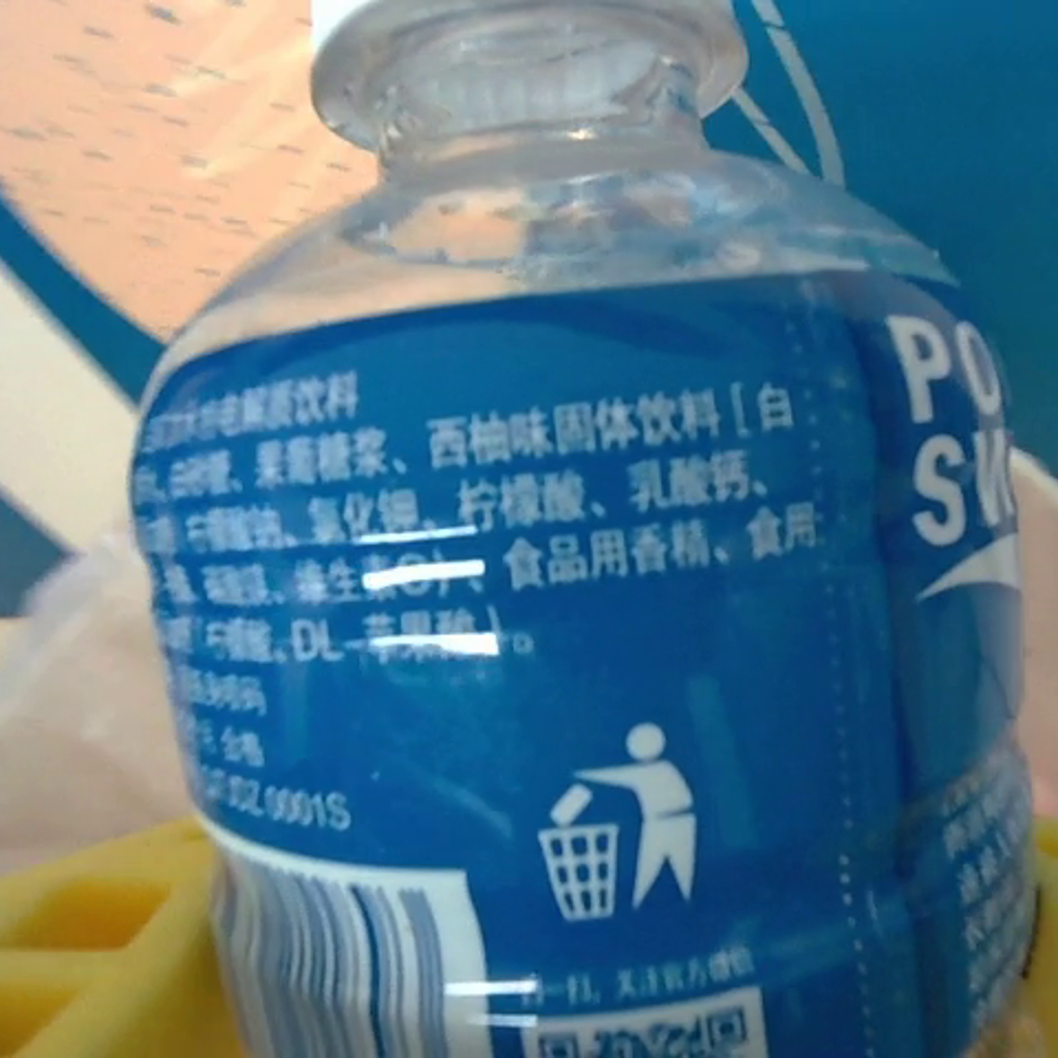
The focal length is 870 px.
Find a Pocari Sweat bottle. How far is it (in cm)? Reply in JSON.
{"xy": [571, 483], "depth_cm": 5.5}
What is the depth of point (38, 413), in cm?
36.3
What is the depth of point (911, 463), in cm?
6.2
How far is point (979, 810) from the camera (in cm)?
6.7
